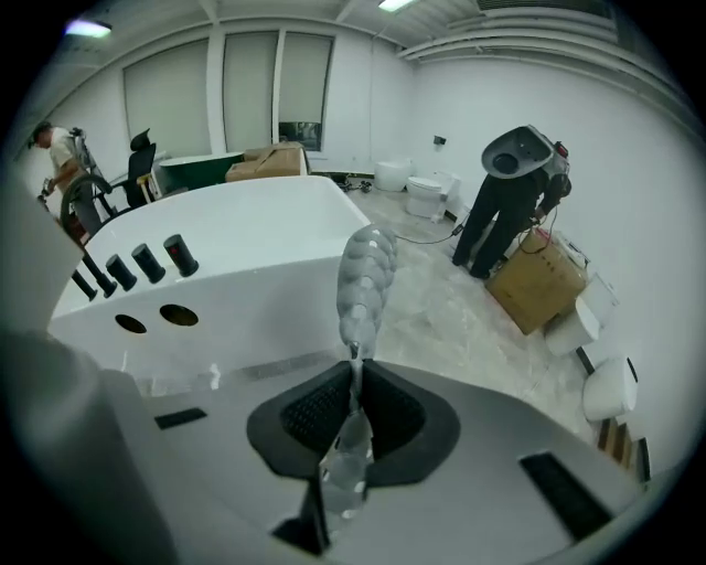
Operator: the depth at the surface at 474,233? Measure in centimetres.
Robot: Approximately 118.8 centimetres.
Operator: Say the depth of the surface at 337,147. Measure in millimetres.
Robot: The depth is 2545 millimetres.
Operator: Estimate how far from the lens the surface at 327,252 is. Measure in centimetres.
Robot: Somewhere near 36.7 centimetres.
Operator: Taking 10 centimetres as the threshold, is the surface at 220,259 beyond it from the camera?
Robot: yes
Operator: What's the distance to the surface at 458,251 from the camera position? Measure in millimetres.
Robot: Its depth is about 1354 millimetres.
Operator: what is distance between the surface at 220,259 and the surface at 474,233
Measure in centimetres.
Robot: Straight line: 159.2 centimetres.
